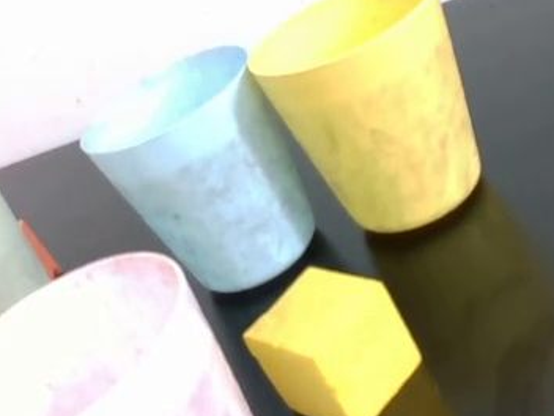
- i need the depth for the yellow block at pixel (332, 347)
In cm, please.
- 29.0 cm
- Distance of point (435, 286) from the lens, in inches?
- 13.8 in
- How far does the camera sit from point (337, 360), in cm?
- 29.2 cm
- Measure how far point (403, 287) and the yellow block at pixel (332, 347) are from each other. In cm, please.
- 7.6 cm
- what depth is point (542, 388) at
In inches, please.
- 11.2 in
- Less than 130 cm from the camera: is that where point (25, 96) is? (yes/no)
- yes
